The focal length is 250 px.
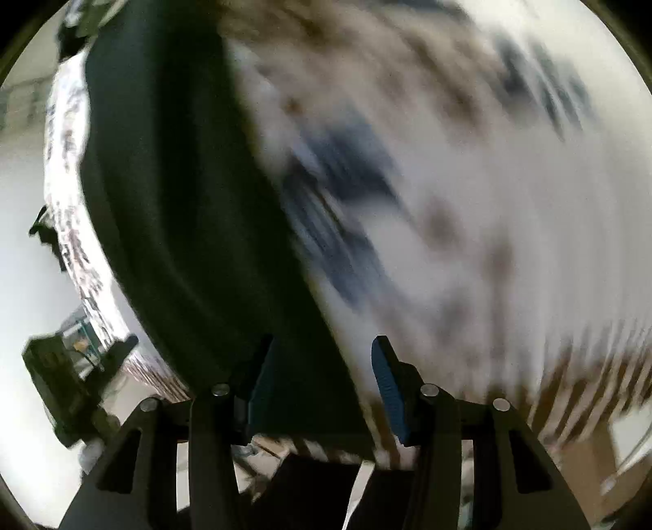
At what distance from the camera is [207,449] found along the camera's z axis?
0.046 m

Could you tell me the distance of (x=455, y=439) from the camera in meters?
0.049

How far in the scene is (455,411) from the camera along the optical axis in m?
0.058

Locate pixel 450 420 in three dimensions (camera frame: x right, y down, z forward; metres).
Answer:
(0.036, 0.041, 0.055)

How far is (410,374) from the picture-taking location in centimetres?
8.1

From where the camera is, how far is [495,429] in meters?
0.050

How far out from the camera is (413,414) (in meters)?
0.065

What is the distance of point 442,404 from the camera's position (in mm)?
62

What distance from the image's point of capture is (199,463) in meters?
0.042

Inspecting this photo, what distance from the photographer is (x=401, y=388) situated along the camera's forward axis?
7.5 centimetres
